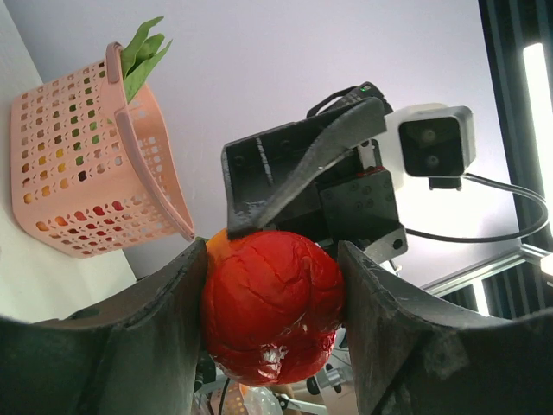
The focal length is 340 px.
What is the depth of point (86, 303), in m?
0.481
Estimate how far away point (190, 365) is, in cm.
10.8
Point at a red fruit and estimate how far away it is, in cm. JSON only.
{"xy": [273, 294], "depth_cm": 11.1}
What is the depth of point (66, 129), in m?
0.419
